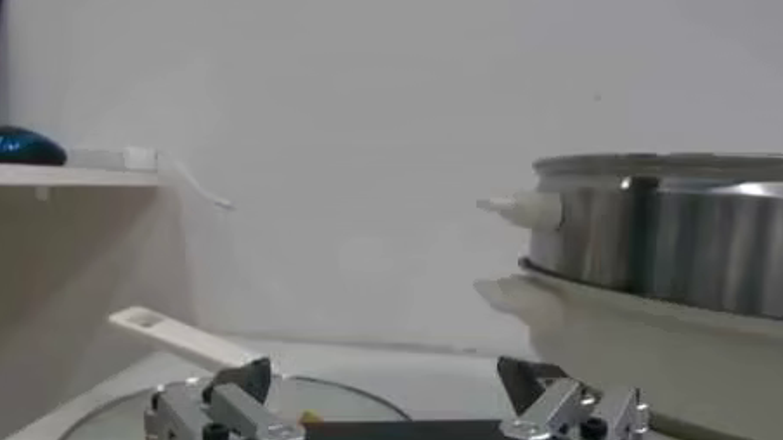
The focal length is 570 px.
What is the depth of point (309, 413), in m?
0.506
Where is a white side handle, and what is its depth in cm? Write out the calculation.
Pixel: (530, 210)
Edge pixels: (485, 210), (562, 210)
Size in the image = 562 - 485 = 77 px
Real size ~ 5.0 cm
Depth = focal length * real size / size in the image = 570 * 5.0 / 77 = 37.0 cm
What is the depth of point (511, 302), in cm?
36.9
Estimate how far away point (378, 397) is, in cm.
55.6
